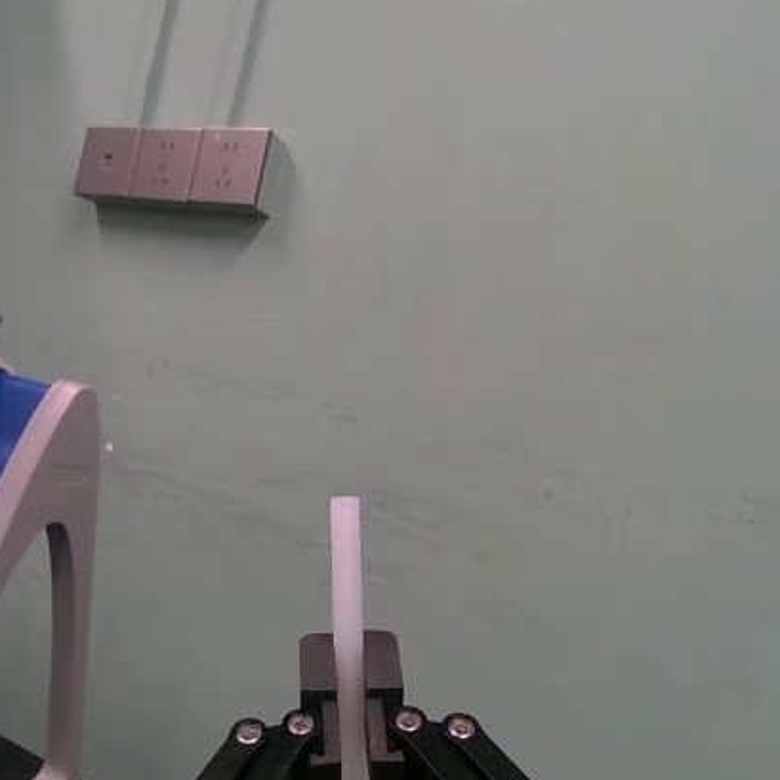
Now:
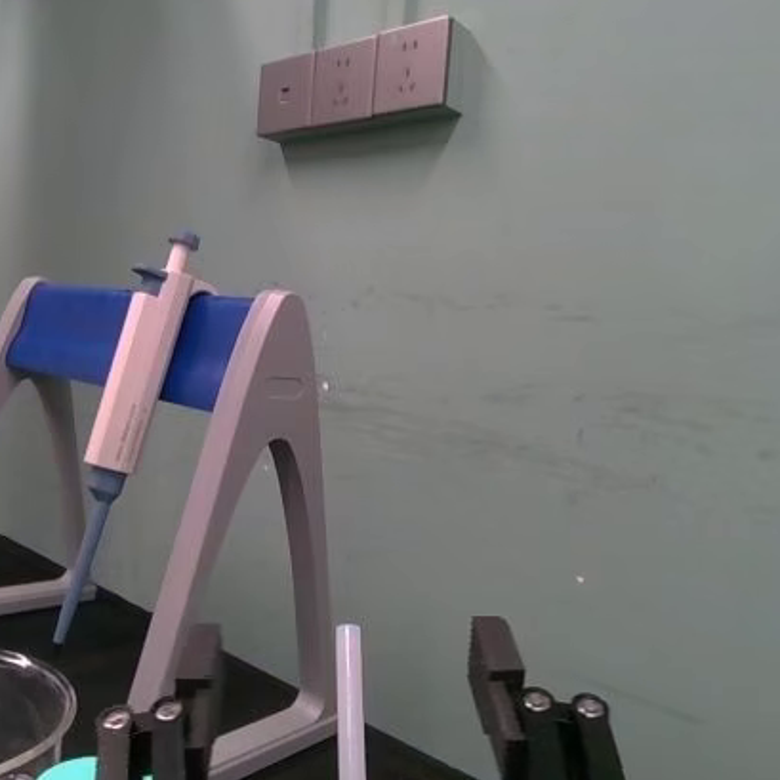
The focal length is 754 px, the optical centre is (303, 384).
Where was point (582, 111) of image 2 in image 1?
[371, 238]
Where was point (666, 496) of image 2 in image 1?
[401, 585]
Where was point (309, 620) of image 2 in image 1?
[63, 695]
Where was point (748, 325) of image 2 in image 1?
[479, 445]
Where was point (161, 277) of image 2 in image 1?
out of view
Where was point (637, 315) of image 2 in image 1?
[395, 424]
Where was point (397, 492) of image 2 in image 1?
[166, 559]
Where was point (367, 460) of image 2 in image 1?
[141, 525]
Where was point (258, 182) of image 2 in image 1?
[68, 236]
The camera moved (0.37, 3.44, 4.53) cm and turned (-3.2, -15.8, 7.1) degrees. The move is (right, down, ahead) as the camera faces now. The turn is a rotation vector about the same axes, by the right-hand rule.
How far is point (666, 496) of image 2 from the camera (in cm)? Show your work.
Match in image 1: (401, 585)
Lens distortion: small
With the camera's turn undone = (401, 585) rotated by (3.2, 15.8, -7.1) degrees = (647, 527)
Parallax in y = 527 - 496 = 31 px
Pixels from centre = 527 - 384 = 143 px
Depth = (focal length * move down - pixels from centre * move ahead) / parallax = (754 * 3.44 - 143 * 4.53) / 31 = (2593.76 - 647.79) / 31 = 1945.97 / 31 = 62.8 cm
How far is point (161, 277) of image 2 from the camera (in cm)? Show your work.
Match in image 1: out of view, so can't triangulate
Estimated depth ~ 43.2 cm
